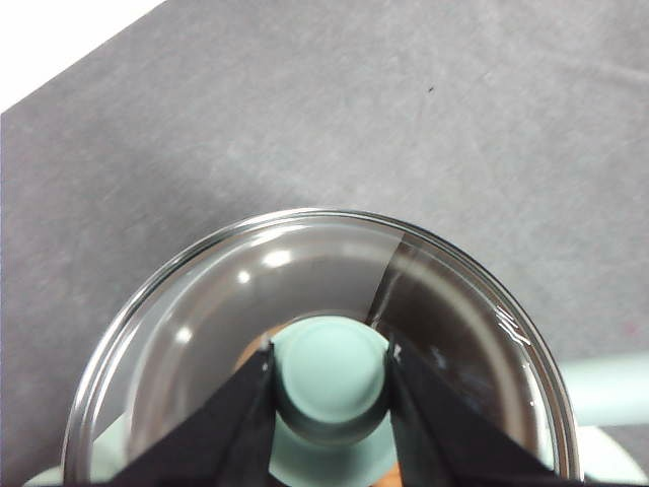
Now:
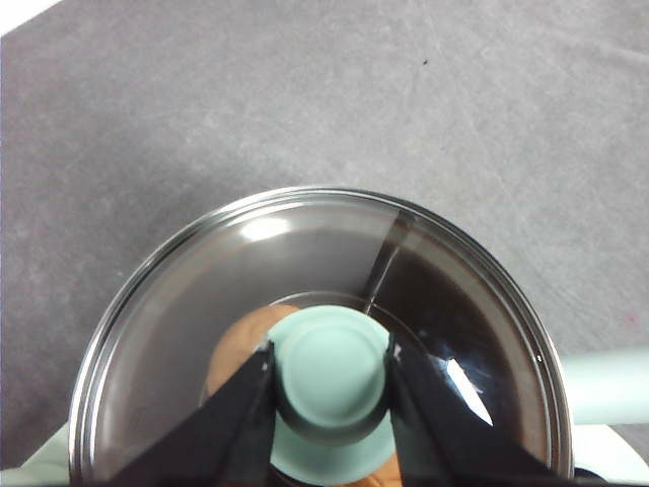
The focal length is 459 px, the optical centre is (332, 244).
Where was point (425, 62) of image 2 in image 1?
[430, 89]
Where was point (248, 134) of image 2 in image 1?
[267, 162]
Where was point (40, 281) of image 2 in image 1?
[83, 301]
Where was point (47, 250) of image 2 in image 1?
[89, 272]
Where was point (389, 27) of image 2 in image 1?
[397, 58]
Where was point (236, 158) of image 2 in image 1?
[256, 185]
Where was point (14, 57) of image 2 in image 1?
[57, 98]
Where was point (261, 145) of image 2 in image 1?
[278, 172]
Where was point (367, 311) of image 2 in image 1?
[372, 326]
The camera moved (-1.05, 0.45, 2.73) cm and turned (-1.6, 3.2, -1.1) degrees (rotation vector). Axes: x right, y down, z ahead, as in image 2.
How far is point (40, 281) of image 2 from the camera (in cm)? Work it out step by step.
Match in image 1: (83, 301)
Lens distortion: small
Corrected for the turn = (83, 301) rotated by (1.6, -3.2, 1.1) degrees = (49, 285)
Disparity in x = 49 - 40 = 9 px, too small to triangulate
Depth by eye ≈ 30.9 cm
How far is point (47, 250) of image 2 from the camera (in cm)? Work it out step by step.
Match in image 1: (89, 272)
Lens distortion: small
Corrected for the turn = (89, 272) rotated by (1.6, -3.2, 1.1) degrees = (55, 255)
Disparity in x = 55 - 47 = 8 px, too small to triangulate
Depth by eye ≈ 31.8 cm
